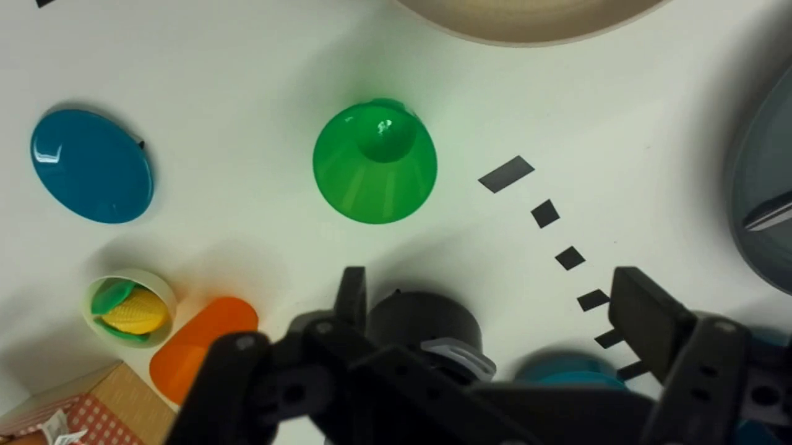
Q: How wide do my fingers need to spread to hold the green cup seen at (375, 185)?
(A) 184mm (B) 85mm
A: (B)
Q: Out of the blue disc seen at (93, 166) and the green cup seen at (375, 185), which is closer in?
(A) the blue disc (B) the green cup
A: (B)
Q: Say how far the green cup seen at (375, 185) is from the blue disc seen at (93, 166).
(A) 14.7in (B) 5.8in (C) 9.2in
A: (C)
